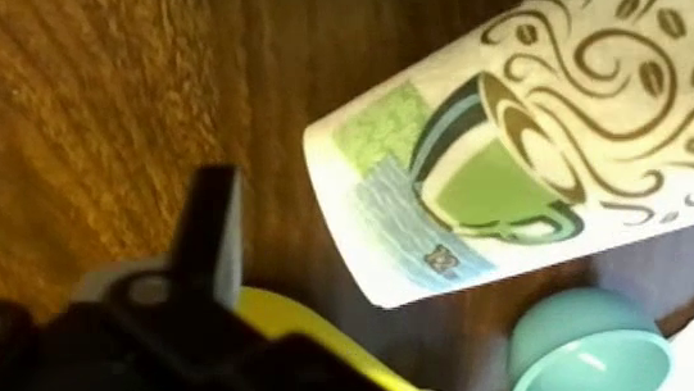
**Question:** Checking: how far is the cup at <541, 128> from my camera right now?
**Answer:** Maybe 0.209 metres.

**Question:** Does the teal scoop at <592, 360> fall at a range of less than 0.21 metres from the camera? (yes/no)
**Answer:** no

